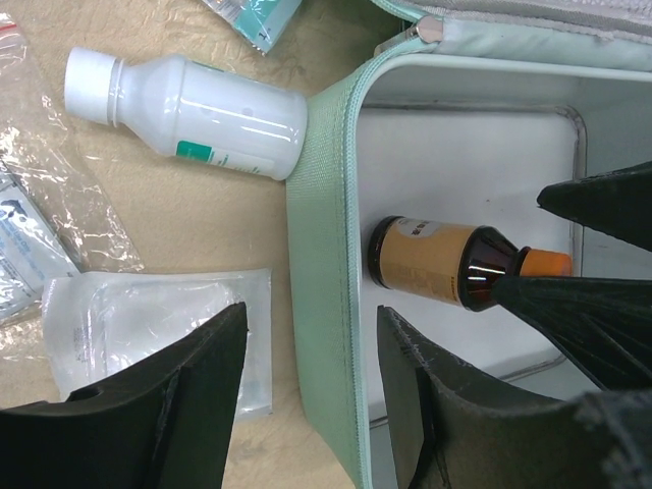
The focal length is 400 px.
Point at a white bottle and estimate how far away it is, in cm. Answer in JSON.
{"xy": [196, 111], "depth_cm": 16.7}
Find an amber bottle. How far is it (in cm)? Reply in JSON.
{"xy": [451, 264], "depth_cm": 19.4}
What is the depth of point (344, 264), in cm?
16.5
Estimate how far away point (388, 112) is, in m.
0.242
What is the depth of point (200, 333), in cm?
11.1
